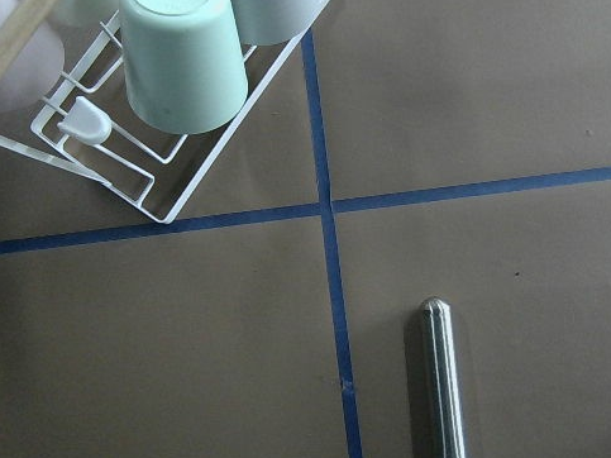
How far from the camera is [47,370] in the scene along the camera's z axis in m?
0.460

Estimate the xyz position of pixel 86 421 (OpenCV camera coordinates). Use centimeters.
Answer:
(-16.3, 14.4, 45.4)

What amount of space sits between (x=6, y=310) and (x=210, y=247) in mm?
164

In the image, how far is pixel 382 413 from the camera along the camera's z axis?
0.433 meters

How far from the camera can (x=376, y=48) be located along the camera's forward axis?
0.456m

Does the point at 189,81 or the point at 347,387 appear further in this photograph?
the point at 347,387

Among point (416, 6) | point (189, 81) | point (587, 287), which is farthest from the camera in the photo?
point (416, 6)

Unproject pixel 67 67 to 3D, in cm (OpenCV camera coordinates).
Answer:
(-18.9, -12.9, 47.9)

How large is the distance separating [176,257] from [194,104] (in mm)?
148

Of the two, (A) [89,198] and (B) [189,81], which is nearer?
(B) [189,81]

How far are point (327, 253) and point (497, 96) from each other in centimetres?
17.9

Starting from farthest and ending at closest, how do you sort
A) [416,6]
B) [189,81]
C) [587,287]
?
[416,6]
[587,287]
[189,81]

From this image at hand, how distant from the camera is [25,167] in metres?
0.475

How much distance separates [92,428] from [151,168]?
0.654ft

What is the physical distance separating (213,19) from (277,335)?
0.767ft

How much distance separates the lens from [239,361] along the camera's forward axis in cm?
44.7

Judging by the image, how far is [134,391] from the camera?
45.2cm

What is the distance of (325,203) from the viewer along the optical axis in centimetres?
45.0

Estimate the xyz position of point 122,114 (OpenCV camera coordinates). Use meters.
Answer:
(-0.144, -0.090, 0.470)

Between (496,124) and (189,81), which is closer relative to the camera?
(189,81)

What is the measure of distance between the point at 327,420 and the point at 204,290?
0.438ft

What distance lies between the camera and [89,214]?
1.532 feet

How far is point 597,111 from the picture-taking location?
43.5cm
